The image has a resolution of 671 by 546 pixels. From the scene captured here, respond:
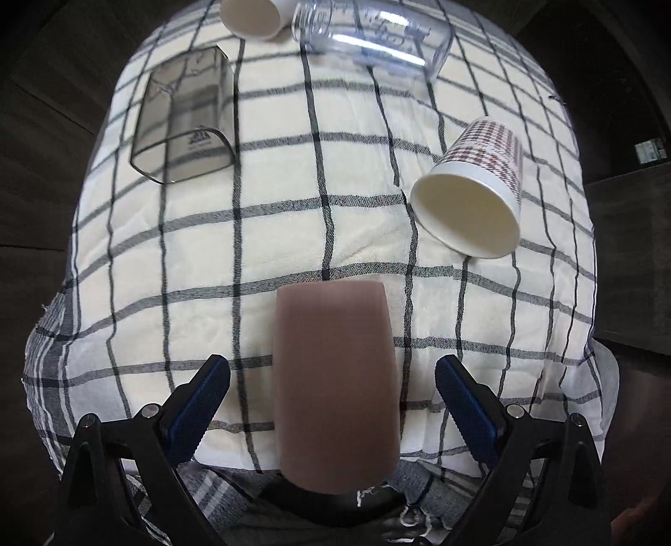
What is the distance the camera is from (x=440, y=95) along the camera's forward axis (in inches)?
6.86

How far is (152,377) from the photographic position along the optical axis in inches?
6.33

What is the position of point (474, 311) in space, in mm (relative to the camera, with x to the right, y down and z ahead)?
(112, 20, 179)

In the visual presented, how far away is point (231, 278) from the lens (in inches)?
6.54

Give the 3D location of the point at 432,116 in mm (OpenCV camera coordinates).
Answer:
(84, -142, 171)

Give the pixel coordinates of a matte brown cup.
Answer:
(333, 378)

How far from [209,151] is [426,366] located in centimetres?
23.1

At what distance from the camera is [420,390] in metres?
0.18

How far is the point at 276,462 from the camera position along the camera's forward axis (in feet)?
0.56

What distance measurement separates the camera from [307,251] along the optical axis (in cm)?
17.0

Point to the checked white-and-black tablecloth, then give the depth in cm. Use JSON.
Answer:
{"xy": [260, 251], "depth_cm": 16.7}

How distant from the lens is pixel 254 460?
0.560 ft

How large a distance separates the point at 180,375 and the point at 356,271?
0.503 ft

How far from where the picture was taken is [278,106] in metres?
0.17

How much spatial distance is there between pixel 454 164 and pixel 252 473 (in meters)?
0.27

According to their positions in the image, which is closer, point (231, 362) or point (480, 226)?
point (480, 226)

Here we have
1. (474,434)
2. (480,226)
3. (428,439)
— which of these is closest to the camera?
(474,434)

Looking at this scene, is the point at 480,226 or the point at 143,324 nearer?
the point at 480,226

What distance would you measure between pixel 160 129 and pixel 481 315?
0.31 meters
